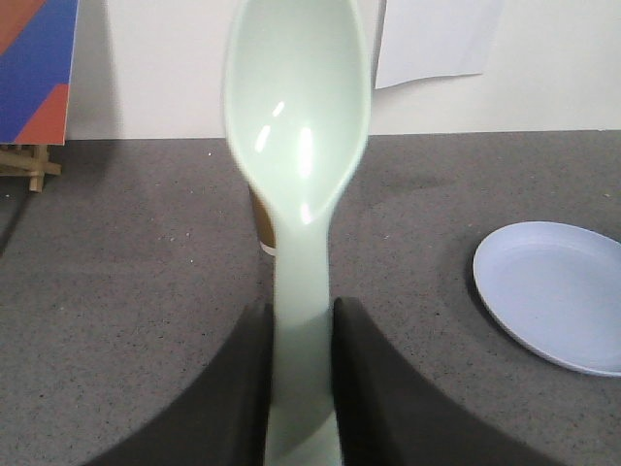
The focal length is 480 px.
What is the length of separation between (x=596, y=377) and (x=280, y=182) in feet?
1.721

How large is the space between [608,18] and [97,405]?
2.950 feet

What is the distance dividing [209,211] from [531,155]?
1.818 feet

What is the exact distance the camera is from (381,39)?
2.367 feet

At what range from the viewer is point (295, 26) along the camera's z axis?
13.2 centimetres

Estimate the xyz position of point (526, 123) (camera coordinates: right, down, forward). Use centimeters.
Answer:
(41.6, -16.5, 88.7)

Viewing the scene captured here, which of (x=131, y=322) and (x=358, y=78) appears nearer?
(x=358, y=78)

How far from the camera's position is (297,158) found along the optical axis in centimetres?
12.5

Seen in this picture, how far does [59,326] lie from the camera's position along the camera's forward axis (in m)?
0.536

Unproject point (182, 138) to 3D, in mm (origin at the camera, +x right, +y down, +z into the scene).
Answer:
(-209, -134, 858)

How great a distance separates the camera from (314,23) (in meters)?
0.132

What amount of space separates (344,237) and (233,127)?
54.1 centimetres

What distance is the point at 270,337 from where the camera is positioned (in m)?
0.101

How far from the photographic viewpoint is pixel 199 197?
0.722 metres

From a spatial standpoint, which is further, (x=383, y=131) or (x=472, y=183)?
(x=383, y=131)

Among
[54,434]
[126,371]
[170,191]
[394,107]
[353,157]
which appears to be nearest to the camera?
[353,157]

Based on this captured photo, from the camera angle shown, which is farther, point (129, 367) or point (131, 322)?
point (131, 322)

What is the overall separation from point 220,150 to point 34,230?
0.309 meters

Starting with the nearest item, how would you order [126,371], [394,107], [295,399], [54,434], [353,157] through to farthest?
[295,399]
[353,157]
[54,434]
[126,371]
[394,107]

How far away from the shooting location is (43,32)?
0.569 meters

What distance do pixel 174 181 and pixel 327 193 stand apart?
0.666m

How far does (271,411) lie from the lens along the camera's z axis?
10.5cm

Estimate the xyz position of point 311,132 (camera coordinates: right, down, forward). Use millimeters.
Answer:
(3, -22, 128)
